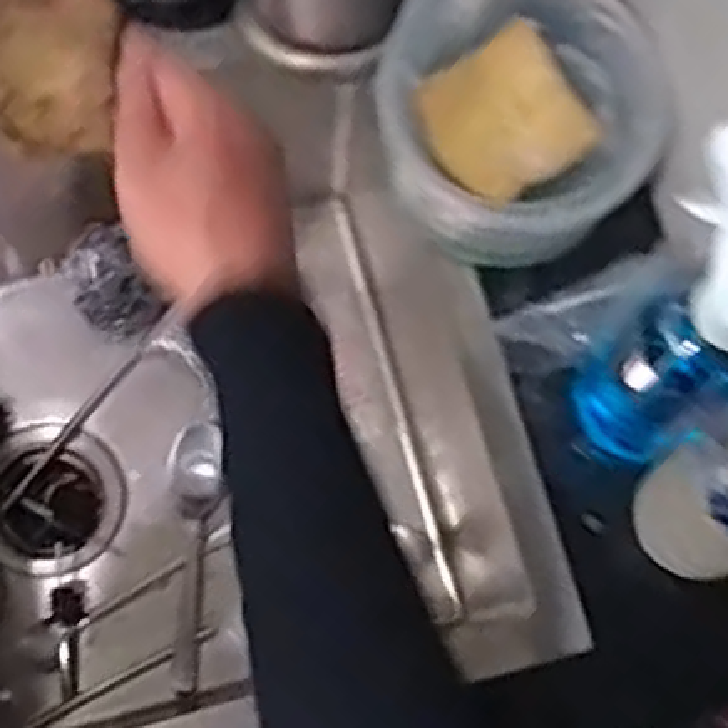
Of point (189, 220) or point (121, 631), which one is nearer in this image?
point (189, 220)

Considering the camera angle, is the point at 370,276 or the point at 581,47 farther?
the point at 370,276

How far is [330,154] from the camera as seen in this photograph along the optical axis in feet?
2.689

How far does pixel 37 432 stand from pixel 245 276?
0.407 meters

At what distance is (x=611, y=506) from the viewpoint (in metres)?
0.585

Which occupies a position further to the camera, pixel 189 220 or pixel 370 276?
pixel 370 276

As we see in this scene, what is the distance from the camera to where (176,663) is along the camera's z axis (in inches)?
29.49

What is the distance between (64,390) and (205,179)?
40.3 centimetres

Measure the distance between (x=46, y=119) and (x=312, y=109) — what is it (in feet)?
0.723

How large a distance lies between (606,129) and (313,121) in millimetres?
271

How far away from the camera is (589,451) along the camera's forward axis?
1.942 feet

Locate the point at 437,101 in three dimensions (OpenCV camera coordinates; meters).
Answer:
(0.038, -0.134, 0.577)

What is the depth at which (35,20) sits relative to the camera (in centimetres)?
63.4

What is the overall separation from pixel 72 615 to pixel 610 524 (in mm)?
388

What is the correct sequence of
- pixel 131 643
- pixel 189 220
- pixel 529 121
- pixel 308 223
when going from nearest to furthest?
pixel 189 220 → pixel 529 121 → pixel 131 643 → pixel 308 223

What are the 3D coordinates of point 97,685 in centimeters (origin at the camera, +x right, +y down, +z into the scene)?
(-18.7, 22.5, 74.9)

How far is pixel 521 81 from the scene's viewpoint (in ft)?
1.901

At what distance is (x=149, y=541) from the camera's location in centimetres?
77.3

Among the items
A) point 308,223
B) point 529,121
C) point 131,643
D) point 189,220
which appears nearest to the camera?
point 189,220

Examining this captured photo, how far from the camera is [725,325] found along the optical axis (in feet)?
1.353

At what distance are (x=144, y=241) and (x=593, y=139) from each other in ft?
0.829

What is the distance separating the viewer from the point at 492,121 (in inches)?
22.91

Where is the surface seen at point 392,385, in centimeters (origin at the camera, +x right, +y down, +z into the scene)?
(2.1, 1.7, 80.5)
